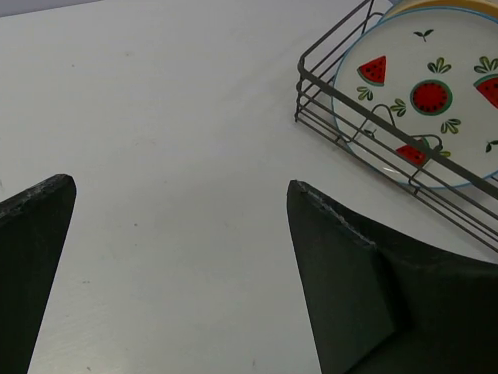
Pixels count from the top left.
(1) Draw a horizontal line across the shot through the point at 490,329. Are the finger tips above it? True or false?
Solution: true
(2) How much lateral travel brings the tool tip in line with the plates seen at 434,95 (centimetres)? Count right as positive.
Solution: +27.1
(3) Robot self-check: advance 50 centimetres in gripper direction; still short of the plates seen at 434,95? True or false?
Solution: false
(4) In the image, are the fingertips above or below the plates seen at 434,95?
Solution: below
